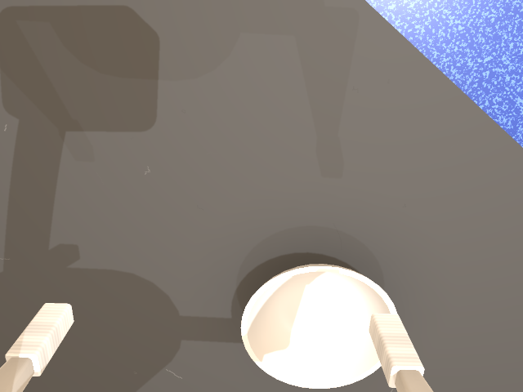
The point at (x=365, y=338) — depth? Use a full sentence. From where the picture was taken, the point at (x=365, y=338) is about 9.1 inches away.
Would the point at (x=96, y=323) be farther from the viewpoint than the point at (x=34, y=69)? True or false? True.
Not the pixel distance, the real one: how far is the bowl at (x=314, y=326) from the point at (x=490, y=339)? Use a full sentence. Between the bowl at (x=314, y=326) and the point at (x=490, y=339), the distance is 3.9 inches.
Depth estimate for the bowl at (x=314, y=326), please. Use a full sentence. From the viewpoint of this photo, the bowl at (x=314, y=326) is 9.4 inches away.
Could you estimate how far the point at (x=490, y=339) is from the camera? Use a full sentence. The point at (x=490, y=339) appears at a camera distance of 9.5 inches.
